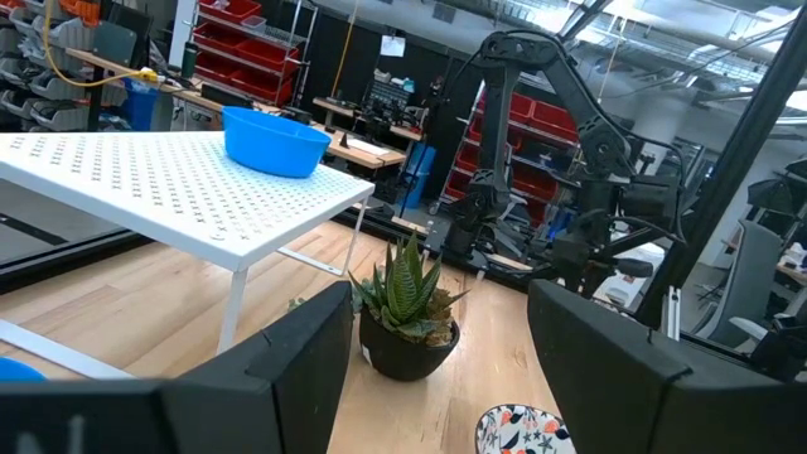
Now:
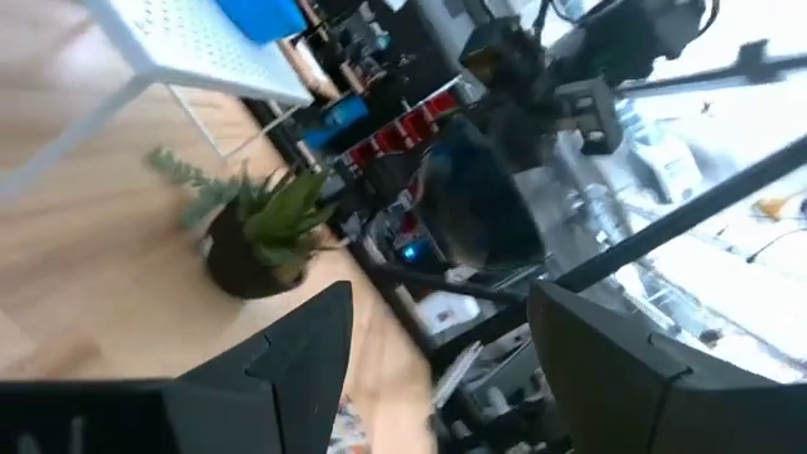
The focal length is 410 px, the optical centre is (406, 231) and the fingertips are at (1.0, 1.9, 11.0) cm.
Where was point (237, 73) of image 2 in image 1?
[310, 210]
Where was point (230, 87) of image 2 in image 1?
[310, 223]
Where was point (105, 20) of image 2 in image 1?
[193, 249]
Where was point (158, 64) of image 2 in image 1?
[242, 255]
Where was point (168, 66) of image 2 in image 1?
[249, 251]
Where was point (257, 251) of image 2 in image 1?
[403, 335]
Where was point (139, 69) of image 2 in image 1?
[232, 268]
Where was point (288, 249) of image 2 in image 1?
[424, 319]
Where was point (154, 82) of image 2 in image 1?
[248, 265]
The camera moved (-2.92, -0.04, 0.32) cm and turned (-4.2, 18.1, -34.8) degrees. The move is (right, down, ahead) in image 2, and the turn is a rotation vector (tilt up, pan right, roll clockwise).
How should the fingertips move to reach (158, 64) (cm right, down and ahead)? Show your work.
Same point in image 1: (242, 255)
Lens distortion: small
Without the rotation = (242, 255) rotated by (4.2, -18.1, 34.8) degrees = (100, 66)
Shift in x = 100 − 158 = -58 px
Pixels from centre = 100 − 406 = -306 px
Depth = (focal length × move right − pixels from centre × move ahead) ÷ shift = (410 × (-2.92) − (-306) × 0.32) ÷ (-58) = (-1197.2 − (-97.92)) ÷ (-58) = -1099.28 ÷ (-58) = 19.0 cm
Right of the camera ≈ -11.7 cm
Down from the camera ≈ -7.8 cm
Offset = (right, down, depth) − fingertips = (-11.7, -7.8, 19.0) − (1.0, 1.9, 11.0) = (-12.7, -9.7, 8.0) cm
Between the fingers? no
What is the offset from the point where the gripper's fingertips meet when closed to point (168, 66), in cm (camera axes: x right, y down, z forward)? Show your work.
Same point in image 1: (249, 251)
Lens distortion: small
Without the rotation = (249, 251) rotated by (4.2, -18.1, 34.8) degrees = (112, 68)
Shift in x = 112 − 168 = -56 px
Pixels from centre = 112 − 406 = -294 px
Depth = (focal length × move right − pixels from centre × move ahead) ÷ shift = (410 × (-2.92) − (-294) × 0.32) ÷ (-56) = (-1197.2 − (-94.08)) ÷ (-56) = -1103.12 ÷ (-56) = 19.7 cm
Right of the camera ≈ -11.6 cm
Down from the camera ≈ -8.1 cm
Offset = (right, down, depth) − fingertips = (-11.6, -8.1, 19.7) − (1.0, 1.9, 11.0) = (-12.6, -10.0, 8.7) cm
Between the fingers? no
